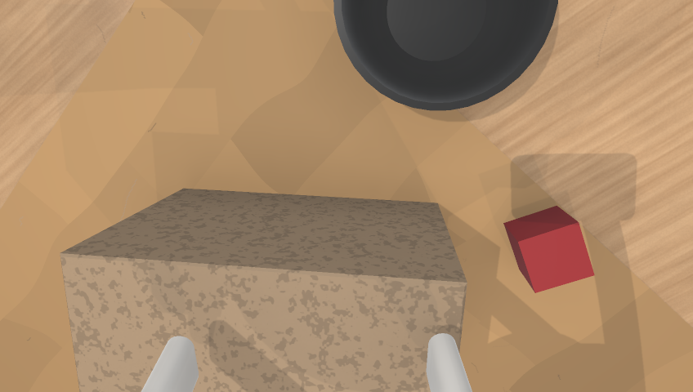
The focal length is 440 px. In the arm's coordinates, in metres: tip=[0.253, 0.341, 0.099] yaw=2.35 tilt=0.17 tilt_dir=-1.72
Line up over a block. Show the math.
Block: pixel (549, 248)
Spot straight below the gripper: (318, 336)
Offset right in the image ≈ 0.090 m
Offset up in the image ≈ 0.008 m
Image right, in the arm's axes = (cos(yaw), sin(yaw)) = (cos(2.35), sin(2.35)) = (-0.703, 0.711)
Image up, in the arm's axes = (-sin(yaw), cos(yaw)) = (-0.711, -0.703)
Move = offset right × image right + offset up × image up = 0.090 × (-0.703, 0.711) + 0.008 × (-0.711, -0.703) = (-0.069, 0.058) m
New position = tip + move = (0.253, 0.341) + (-0.069, 0.058) = (0.184, 0.399) m
Distance to move = √((-0.069)² + 0.058²) = 0.090 m
Lined up before moving (within 0.02 m)? 0.090 ≥ 0.02, so no
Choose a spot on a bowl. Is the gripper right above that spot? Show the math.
Bowl: pixel (442, 46)
Spot straight below the gripper: (318, 336)
Offset right in the image ≈ 0.044 m
Offset up in the image ≈ 0.091 m
Image right, in the arm's axes = (cos(yaw), sin(yaw)) = (cos(2.35), sin(2.35)) = (-0.703, 0.711)
Image up, in the arm's axes = (-sin(yaw), cos(yaw)) = (-0.711, -0.703)
Move = offset right × image right + offset up × image up = 0.044 × (-0.703, 0.711) + 0.091 × (-0.711, -0.703) = (-0.096, -0.033) m
New position = tip + move = (0.253, 0.341) + (-0.096, -0.033) = (0.157, 0.308) m
Distance to move = √((-0.096)² + (-0.033)²) = 0.102 m
Lined up (within 0.02 m)? 0.102 ≥ 0.02, so no
